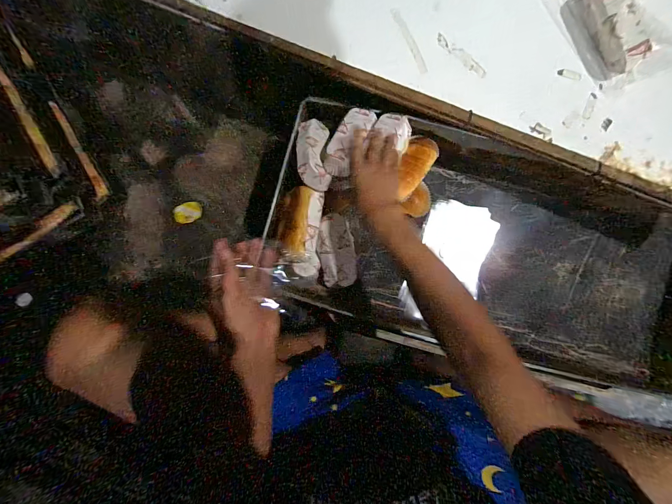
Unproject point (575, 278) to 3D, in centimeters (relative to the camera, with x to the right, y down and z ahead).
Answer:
(48.3, 5.4, 62.3)

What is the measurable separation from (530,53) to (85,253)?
0.68 meters

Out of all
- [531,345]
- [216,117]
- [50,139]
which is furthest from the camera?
[531,345]

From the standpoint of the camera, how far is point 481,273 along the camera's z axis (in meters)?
0.62

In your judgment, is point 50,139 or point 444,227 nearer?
point 50,139

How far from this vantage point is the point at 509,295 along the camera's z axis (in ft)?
2.04

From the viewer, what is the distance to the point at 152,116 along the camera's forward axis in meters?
0.38

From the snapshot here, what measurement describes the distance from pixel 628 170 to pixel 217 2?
72.3 cm

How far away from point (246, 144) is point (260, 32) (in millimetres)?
183

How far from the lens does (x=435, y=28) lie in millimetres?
505

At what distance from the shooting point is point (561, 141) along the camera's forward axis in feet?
1.62

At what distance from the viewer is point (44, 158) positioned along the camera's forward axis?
258 mm

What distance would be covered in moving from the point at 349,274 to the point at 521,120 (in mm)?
384

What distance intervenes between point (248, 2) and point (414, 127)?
356mm

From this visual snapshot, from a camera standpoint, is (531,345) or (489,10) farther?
(531,345)

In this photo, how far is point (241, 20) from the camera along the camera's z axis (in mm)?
512

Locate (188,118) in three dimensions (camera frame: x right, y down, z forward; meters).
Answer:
(-0.204, -0.185, 0.427)

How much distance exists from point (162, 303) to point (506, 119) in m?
0.57

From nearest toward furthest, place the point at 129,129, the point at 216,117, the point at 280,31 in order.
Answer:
the point at 129,129, the point at 216,117, the point at 280,31

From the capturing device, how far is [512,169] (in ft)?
1.98

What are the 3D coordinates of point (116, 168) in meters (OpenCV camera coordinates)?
(-0.238, -0.091, 0.333)

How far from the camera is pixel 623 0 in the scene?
44.5cm

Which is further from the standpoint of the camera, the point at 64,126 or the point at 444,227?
the point at 444,227
